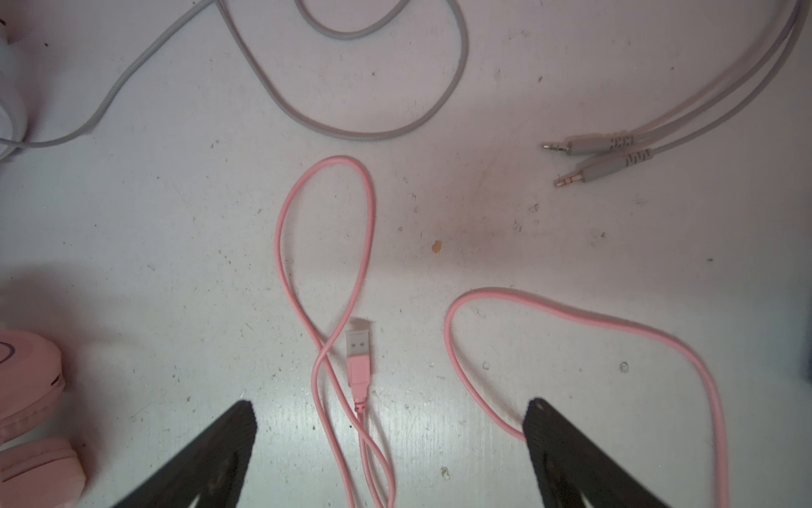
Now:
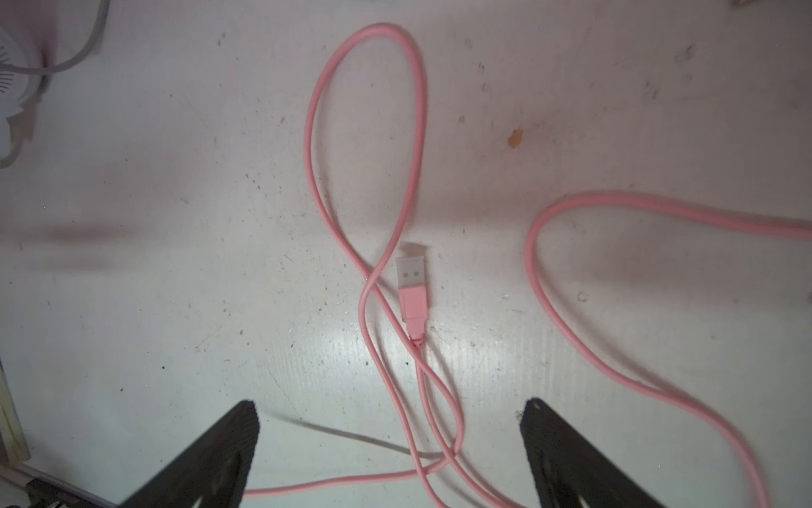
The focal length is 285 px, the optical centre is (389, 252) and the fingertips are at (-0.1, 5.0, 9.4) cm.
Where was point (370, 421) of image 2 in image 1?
[312, 488]
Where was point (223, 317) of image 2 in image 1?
[170, 383]
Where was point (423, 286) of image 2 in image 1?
[368, 355]
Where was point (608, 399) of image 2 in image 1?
[509, 451]
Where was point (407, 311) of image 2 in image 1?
[353, 377]
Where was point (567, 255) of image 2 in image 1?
[474, 333]
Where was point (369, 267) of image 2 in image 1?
[323, 337]
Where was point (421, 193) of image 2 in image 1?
[368, 279]
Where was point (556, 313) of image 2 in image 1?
[467, 379]
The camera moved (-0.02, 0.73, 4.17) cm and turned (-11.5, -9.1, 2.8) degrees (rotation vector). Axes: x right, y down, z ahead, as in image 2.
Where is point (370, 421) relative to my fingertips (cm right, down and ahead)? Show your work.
Same point in image 1: (312, 488)
Lens distortion: small, but non-square pixels can throw off triangulation
Estimated depth ~ 19.1 cm
Right of the camera ~ -1.3 cm
Down from the camera ~ 10.6 cm
From the fingertips = (right, down, depth) - fingertips = (-1.3, 10.6, 19.1) - (-0.1, 5.0, 9.4) = (-1.2, 5.6, 9.7) cm
If I closed now, would that point be between the fingertips? no
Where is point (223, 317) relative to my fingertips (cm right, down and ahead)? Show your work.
Same point in image 1: (170, 383)
Lens distortion: small
Without the rotation = (170, 383) rotated by (11.5, 9.1, -2.8) degrees = (250, 318)
Disparity in x = 250 - 223 = 27 px
Pixels from centre = 250 - 389 = -139 px
Depth = (focal length * move right - pixels from centre * move ahead) / disparity = (285 * (-0.02) - (-139) * 4.17) / 27 = (-5.7 - (-579.63)) / 27 = 573.93 / 27 = 21.3 cm
Right of the camera ~ -12.4 cm
Down from the camera ~ 4.5 cm
From the fingertips = (right, down, depth) - fingertips = (-12.4, 4.5, 21.3) - (-0.1, 5.0, 9.4) = (-12.3, -0.5, 11.9) cm
If I closed now, would that point be between the fingertips? no
